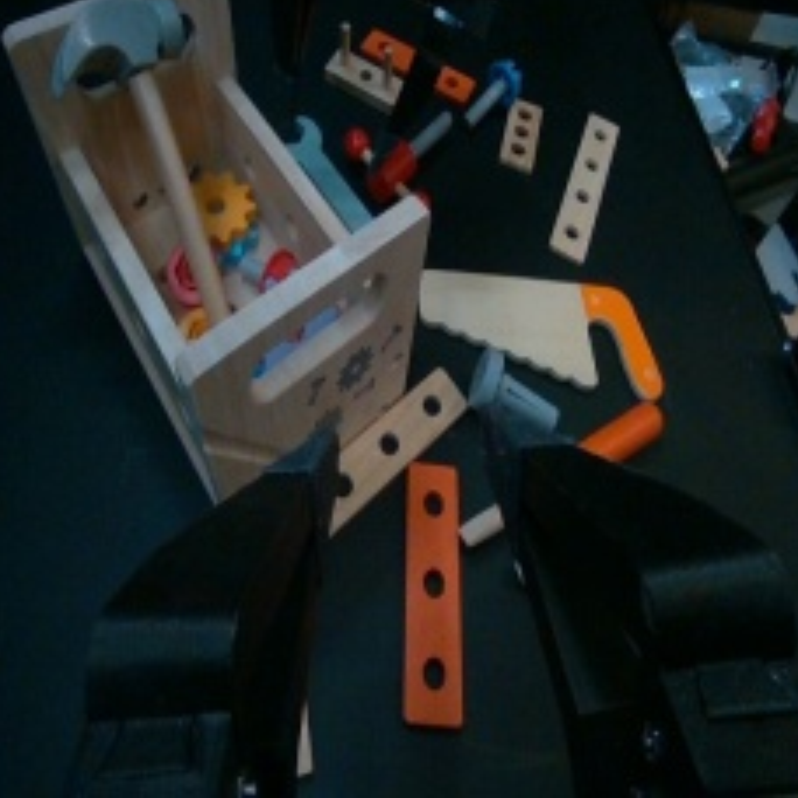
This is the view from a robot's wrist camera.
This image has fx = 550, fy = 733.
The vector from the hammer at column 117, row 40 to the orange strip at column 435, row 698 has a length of 299 millimetres.
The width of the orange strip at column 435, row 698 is 29 millimetres.
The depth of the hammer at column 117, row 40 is 277 millimetres.
